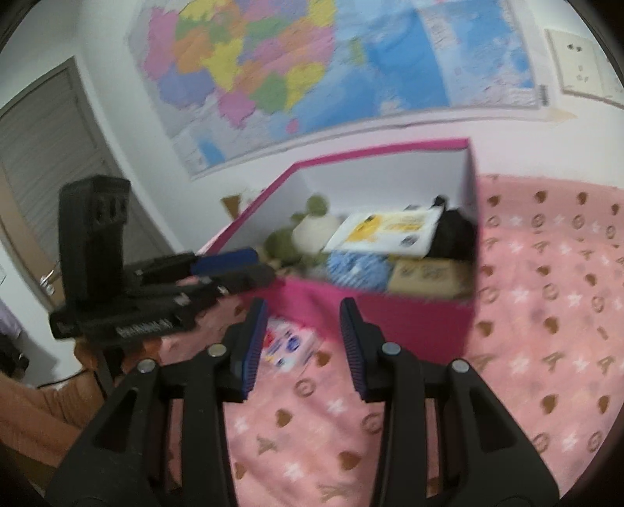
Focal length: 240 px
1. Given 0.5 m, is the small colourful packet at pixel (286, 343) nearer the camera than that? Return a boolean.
True
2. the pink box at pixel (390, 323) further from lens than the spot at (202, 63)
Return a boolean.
False
